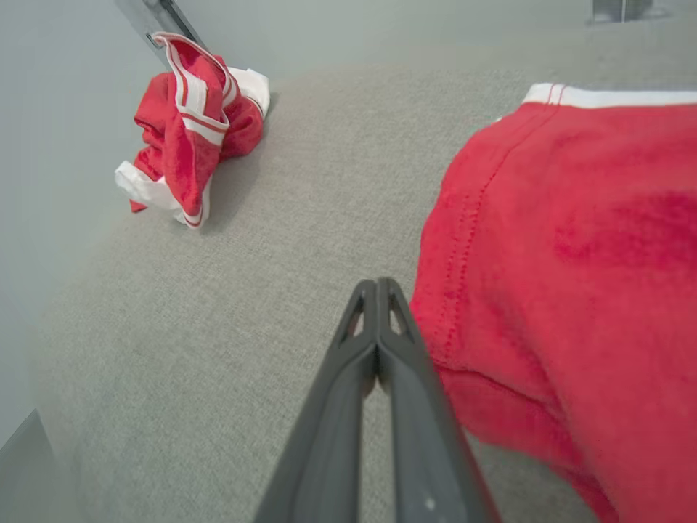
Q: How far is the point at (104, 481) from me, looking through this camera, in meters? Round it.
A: From the lens, the point at (104, 481) is about 0.22 meters away.
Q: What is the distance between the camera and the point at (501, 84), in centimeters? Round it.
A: The depth of the point at (501, 84) is 25 centimeters.
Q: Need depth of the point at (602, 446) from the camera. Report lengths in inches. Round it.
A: Relative to the camera, the point at (602, 446) sits at a depth of 3 inches.
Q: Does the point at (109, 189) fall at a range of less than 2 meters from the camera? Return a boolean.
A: True
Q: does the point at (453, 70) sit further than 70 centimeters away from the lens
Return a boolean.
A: False
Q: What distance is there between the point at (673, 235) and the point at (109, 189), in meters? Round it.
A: The direct distance between the point at (673, 235) and the point at (109, 189) works out to 0.96 meters.
